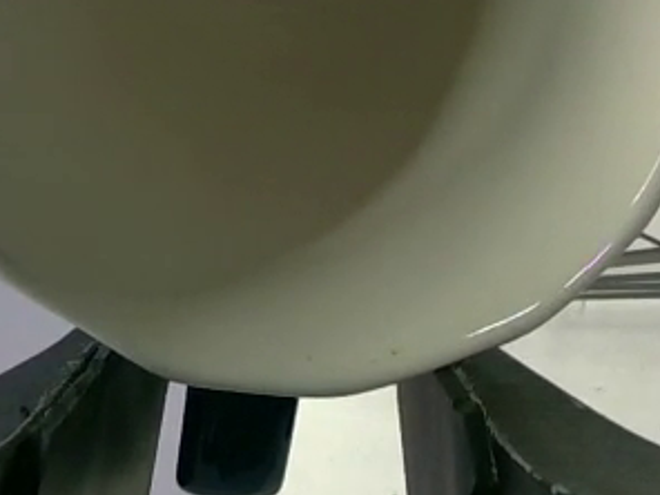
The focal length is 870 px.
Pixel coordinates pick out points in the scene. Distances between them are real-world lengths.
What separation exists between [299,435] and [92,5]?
63.2cm

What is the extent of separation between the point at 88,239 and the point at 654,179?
0.212 ft

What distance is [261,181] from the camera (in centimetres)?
12.4

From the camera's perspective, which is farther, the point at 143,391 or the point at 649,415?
the point at 649,415

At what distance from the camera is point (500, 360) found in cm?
10.7

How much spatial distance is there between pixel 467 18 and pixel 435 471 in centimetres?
6.1

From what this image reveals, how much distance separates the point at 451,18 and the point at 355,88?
0.018m

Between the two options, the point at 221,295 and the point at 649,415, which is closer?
the point at 221,295

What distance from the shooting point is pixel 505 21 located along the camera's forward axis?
114 millimetres

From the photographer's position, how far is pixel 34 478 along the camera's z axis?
0.261ft

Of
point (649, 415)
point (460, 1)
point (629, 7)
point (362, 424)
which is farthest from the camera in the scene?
point (362, 424)

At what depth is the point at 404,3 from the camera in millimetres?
127

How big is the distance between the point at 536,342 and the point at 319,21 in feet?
1.347

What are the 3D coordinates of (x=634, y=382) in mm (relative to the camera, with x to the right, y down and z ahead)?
(153, 67, 441)

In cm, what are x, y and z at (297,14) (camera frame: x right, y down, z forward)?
(-0.5, -3.6, 13.3)

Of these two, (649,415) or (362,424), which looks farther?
(362,424)

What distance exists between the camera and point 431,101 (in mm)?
124

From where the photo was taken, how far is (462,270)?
105mm

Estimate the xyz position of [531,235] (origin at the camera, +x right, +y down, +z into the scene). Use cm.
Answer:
(2.4, -0.2, 10.2)

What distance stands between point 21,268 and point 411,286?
4.5cm

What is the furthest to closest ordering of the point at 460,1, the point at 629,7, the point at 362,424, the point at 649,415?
the point at 362,424
the point at 649,415
the point at 460,1
the point at 629,7

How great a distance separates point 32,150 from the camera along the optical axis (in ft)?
0.330

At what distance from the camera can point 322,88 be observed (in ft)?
0.429
